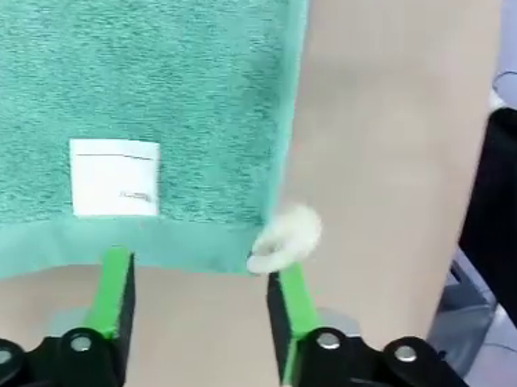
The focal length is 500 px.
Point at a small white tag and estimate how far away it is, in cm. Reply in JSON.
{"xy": [115, 174], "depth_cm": 18.4}
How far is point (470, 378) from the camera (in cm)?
162.4
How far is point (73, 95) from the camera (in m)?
0.174
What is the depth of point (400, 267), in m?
0.229
